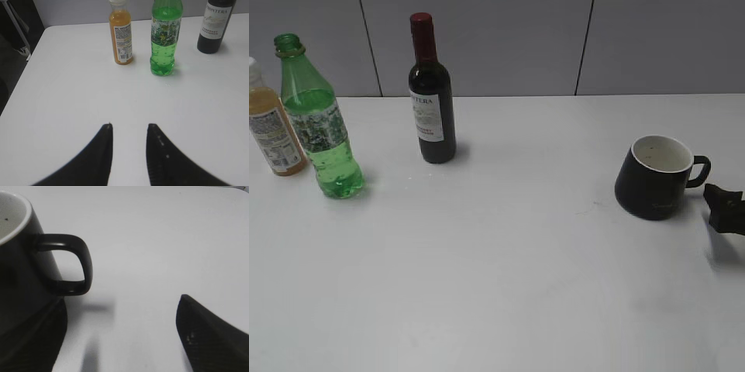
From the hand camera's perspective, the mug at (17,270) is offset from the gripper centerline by 0.03m up.
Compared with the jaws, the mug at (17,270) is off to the left.
